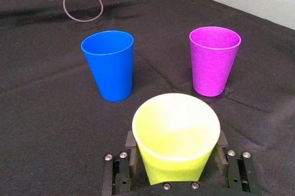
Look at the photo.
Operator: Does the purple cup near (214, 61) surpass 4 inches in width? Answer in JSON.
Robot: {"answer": false}
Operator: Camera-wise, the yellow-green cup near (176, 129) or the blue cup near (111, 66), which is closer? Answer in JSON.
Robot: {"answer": "yellow-green cup"}
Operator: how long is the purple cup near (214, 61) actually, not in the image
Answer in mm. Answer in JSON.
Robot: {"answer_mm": 97}
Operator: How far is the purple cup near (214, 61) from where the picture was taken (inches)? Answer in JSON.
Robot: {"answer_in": 10.1}
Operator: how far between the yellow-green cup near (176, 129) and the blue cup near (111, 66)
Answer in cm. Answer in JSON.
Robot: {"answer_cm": 11.1}
